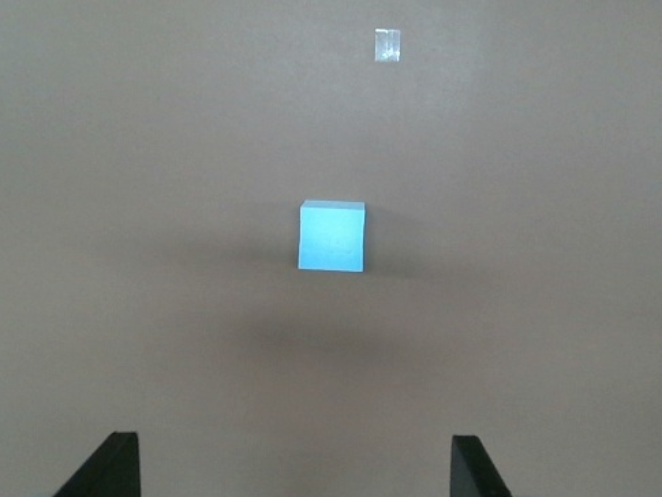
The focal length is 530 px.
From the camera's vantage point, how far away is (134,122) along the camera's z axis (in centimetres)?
54.0

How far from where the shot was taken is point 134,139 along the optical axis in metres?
0.544

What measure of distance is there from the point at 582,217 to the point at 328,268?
269mm

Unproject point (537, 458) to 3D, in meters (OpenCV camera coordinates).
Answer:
(0.234, 0.238, 0.598)

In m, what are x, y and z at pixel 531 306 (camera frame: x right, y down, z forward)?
(0.214, 0.062, 0.564)

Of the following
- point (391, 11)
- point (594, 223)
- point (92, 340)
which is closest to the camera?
point (391, 11)

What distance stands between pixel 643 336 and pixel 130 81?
602 millimetres

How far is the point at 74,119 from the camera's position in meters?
0.542

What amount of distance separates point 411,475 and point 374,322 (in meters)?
0.190

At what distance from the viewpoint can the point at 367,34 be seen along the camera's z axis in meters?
0.515

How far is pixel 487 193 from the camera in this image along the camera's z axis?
54.2cm

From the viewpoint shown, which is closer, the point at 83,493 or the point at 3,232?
the point at 83,493

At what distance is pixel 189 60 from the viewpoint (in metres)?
0.526

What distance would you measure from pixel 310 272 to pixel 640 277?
0.348 meters

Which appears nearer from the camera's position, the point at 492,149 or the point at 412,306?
the point at 492,149

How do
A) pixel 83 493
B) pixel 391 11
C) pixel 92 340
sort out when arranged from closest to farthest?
1. pixel 83 493
2. pixel 391 11
3. pixel 92 340

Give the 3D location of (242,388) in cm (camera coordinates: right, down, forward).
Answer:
(-10.0, 15.7, 59.5)

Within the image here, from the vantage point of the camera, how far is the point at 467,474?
0.428ft

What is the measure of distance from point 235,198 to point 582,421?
0.453 m

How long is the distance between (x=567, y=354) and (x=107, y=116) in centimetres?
54.8

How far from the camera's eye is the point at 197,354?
0.589m

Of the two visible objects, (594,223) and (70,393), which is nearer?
(594,223)

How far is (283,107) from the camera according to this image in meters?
0.532
